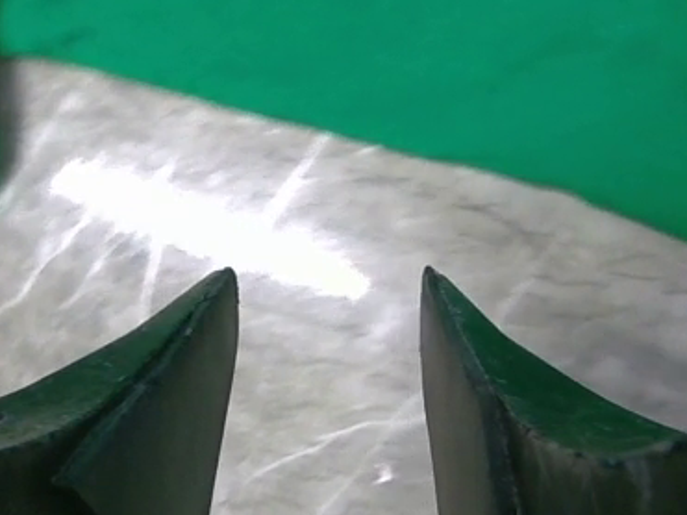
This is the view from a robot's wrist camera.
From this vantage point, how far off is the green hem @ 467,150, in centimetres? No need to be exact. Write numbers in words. twenty-one centimetres
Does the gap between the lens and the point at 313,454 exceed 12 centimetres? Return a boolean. true
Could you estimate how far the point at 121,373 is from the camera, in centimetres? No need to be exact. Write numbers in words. nine centimetres
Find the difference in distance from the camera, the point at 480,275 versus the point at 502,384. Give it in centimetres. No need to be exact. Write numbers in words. thirteen centimetres
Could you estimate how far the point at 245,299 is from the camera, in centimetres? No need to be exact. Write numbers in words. twenty-four centimetres
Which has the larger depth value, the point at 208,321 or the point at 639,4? the point at 639,4
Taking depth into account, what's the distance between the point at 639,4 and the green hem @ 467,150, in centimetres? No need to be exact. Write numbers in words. six centimetres
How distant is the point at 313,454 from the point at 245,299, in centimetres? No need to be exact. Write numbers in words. six centimetres
